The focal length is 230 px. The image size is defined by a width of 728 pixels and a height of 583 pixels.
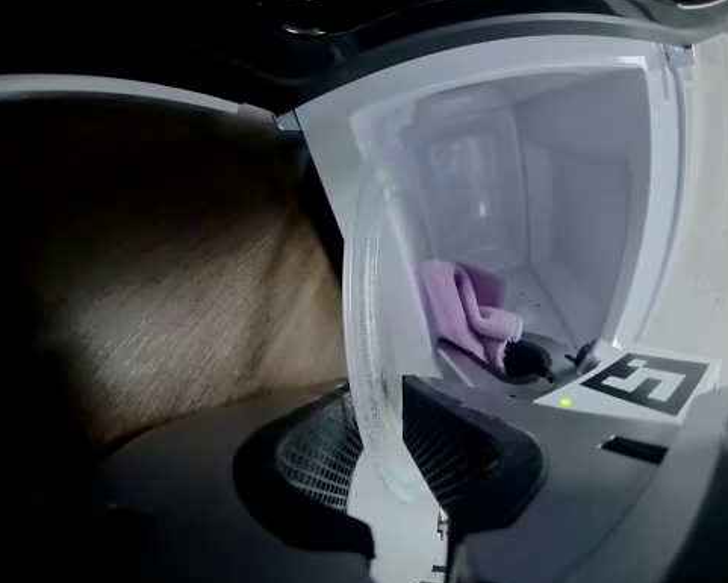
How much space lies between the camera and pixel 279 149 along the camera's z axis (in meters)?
0.122

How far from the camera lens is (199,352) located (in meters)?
0.073

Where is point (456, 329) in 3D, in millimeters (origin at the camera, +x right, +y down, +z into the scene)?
(73, 31, 175)

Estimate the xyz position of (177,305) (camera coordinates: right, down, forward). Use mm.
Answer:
(-64, 6, 68)

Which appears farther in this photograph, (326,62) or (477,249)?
(477,249)

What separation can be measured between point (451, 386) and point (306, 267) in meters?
0.105

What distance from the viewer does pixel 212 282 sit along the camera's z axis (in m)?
0.082

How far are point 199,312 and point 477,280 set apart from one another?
202 millimetres

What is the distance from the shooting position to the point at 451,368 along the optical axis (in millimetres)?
174

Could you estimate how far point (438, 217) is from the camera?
378mm

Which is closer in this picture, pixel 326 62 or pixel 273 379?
pixel 326 62

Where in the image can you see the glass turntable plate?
(365, 315)

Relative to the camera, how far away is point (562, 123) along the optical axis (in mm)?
166

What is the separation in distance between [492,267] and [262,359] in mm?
410

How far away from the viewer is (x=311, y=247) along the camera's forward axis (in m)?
0.147

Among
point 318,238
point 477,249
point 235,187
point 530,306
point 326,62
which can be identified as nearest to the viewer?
point 326,62

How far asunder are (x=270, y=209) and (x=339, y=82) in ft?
0.239

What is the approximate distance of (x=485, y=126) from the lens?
0.866ft
